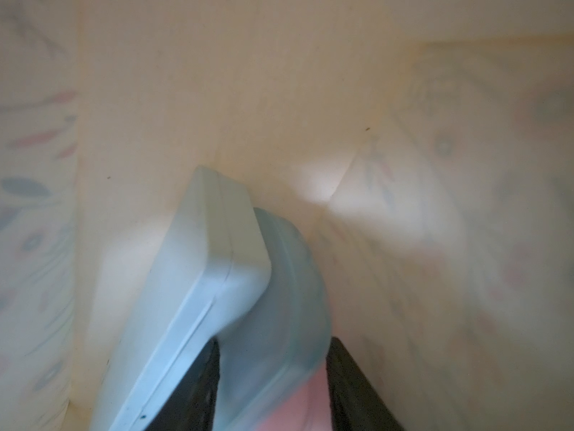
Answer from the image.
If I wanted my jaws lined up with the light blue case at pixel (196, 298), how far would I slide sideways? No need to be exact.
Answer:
Measured left/right from the fingertips, the light blue case at pixel (196, 298) sits 3cm left.
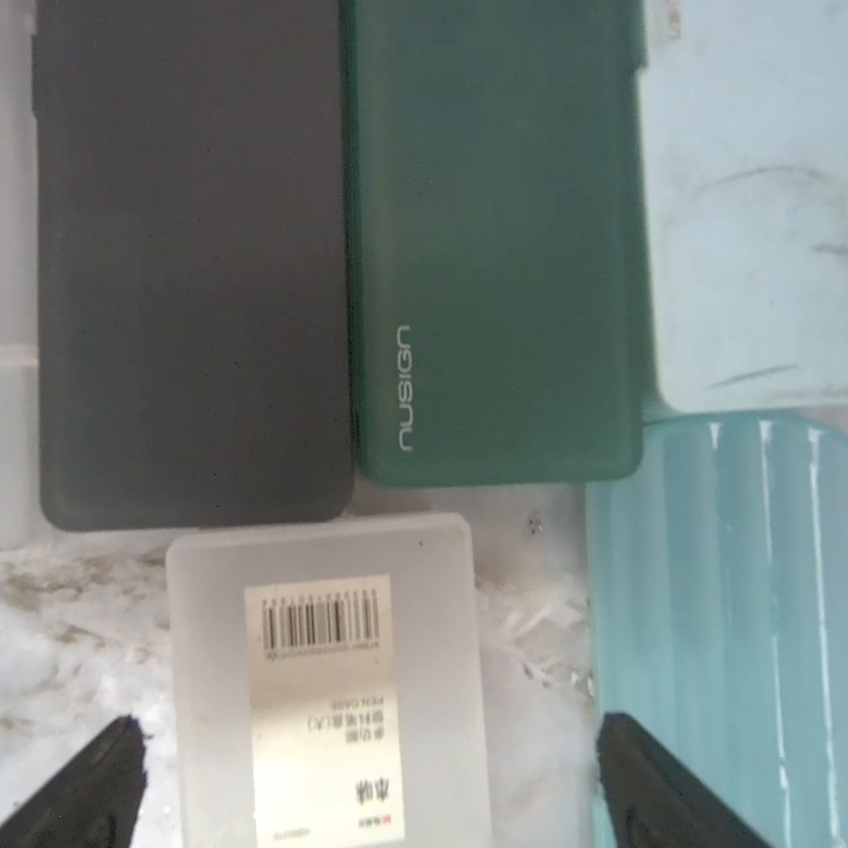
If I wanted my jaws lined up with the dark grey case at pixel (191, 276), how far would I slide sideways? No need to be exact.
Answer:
Measured left/right from the fingertips, the dark grey case at pixel (191, 276) sits 4cm left.
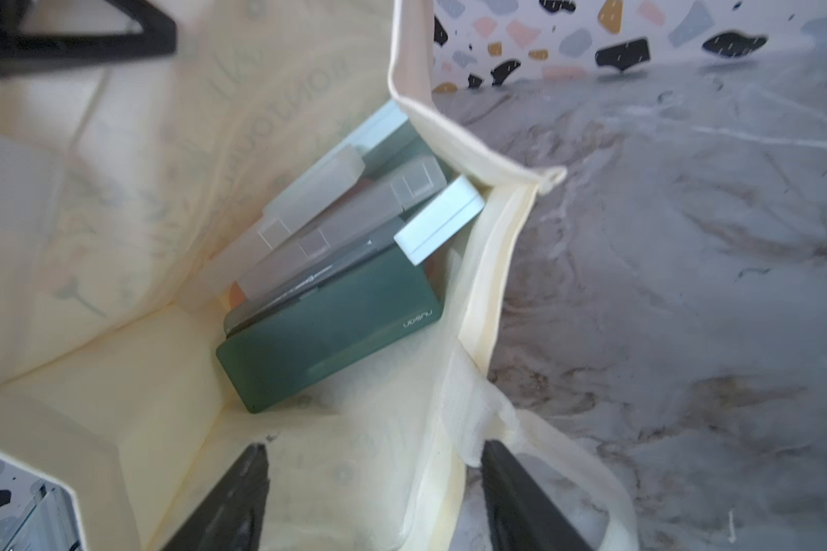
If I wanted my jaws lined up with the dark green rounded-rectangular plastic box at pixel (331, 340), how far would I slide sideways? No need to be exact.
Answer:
Measured left/right from the fingertips, the dark green rounded-rectangular plastic box at pixel (331, 340) sits 4cm left.
